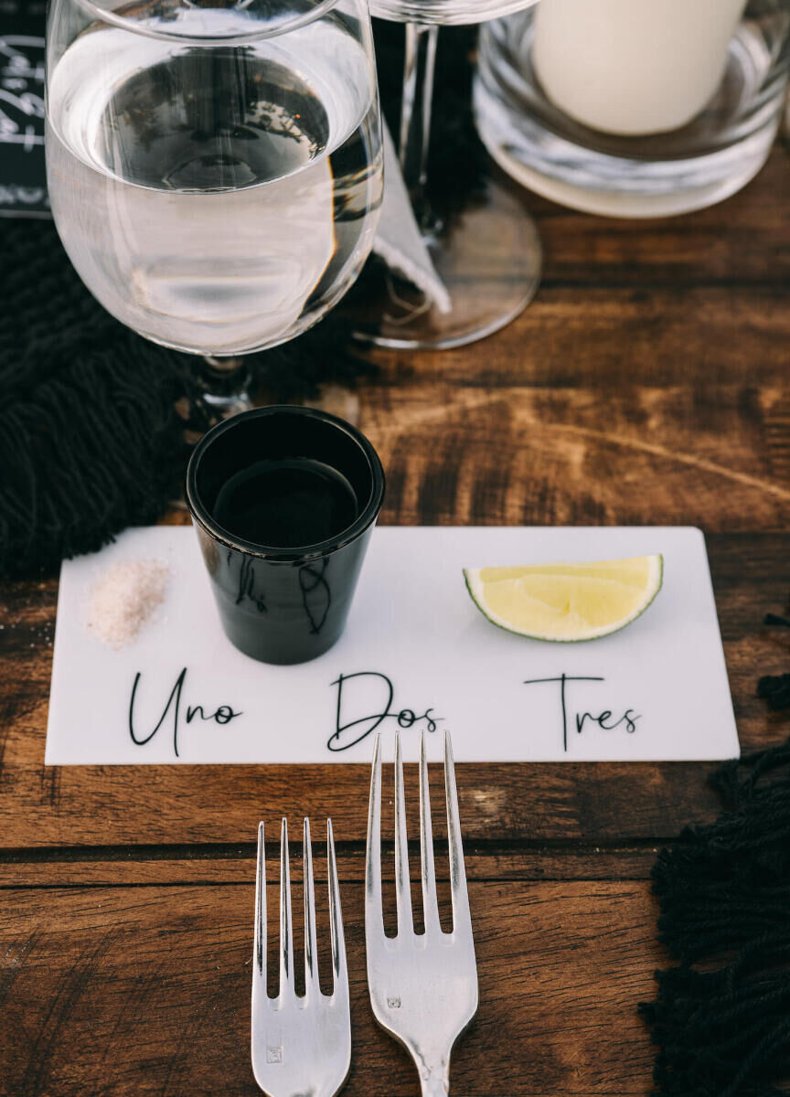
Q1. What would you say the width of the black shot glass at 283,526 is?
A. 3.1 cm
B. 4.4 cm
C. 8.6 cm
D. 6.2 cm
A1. B

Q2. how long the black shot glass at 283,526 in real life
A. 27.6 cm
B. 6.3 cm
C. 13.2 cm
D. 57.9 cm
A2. B

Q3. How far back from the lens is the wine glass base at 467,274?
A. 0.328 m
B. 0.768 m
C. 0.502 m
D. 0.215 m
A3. C

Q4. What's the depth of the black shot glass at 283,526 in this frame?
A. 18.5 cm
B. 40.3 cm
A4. B

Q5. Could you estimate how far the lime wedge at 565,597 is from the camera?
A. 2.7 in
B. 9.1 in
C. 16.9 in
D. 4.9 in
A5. C

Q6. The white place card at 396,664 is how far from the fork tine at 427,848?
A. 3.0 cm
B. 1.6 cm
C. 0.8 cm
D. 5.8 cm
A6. D

